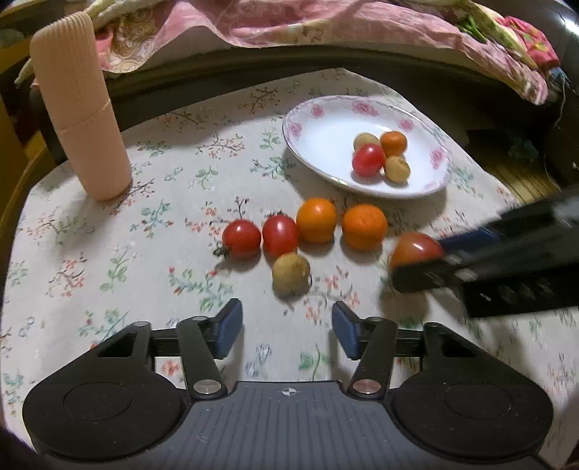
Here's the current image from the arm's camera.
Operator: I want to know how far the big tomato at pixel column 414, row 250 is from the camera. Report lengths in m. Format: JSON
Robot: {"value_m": 0.159}
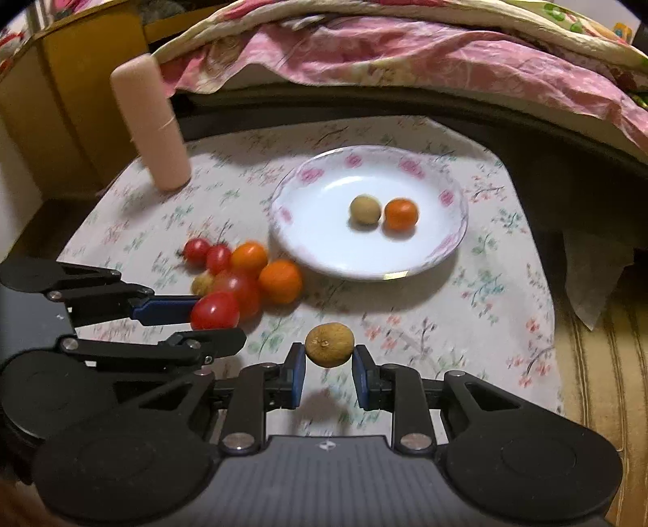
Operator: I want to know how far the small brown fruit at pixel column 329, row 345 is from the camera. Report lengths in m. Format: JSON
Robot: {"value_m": 0.141}
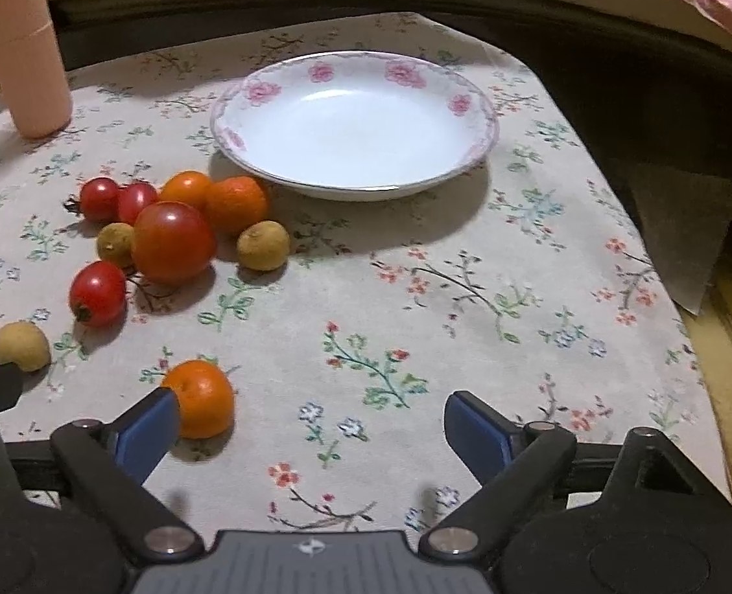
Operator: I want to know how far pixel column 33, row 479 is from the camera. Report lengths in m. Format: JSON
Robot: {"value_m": 0.072}
